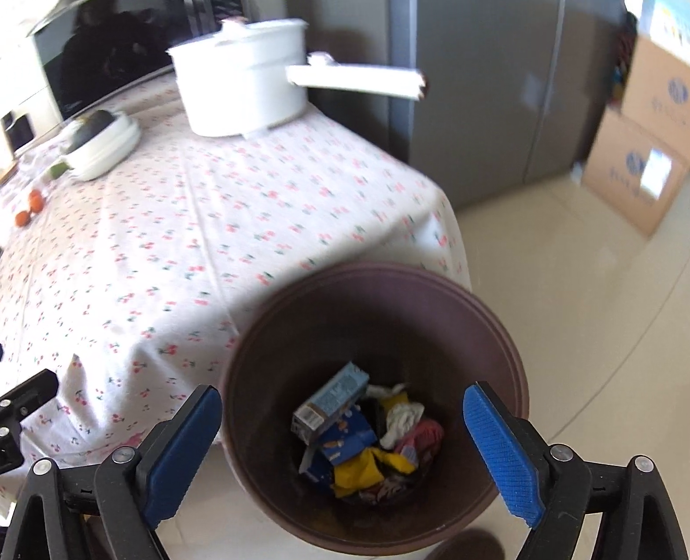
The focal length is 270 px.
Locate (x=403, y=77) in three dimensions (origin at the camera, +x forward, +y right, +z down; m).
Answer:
(0.340, 0.076, -0.265)

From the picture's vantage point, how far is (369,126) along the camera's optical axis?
1.896 feet

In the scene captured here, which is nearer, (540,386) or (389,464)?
(389,464)

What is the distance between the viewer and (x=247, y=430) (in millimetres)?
244

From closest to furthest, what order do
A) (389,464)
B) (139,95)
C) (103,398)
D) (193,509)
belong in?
(103,398)
(389,464)
(193,509)
(139,95)

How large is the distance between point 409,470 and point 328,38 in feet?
2.61

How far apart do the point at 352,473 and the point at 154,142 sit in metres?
0.68

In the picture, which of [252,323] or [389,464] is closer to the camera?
[252,323]

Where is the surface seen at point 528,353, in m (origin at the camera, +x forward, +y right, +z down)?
(0.470, 0.324, 0.127)

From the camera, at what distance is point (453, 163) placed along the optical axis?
0.57 metres

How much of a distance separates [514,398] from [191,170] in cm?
47.4

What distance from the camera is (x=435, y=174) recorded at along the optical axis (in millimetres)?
567

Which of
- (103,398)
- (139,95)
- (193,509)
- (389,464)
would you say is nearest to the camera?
(103,398)

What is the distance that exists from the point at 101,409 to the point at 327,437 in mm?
268

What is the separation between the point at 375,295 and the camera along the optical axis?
1.002 ft

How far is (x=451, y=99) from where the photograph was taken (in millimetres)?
460

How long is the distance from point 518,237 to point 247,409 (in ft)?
2.22

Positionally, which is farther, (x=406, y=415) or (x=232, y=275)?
(x=406, y=415)

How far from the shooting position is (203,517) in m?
0.36

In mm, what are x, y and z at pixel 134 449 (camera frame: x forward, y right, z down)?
(62, -59, 47)

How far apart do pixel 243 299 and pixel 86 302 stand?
20.3 centimetres

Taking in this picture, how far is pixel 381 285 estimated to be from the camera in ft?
0.97

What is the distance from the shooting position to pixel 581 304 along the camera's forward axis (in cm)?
52.9
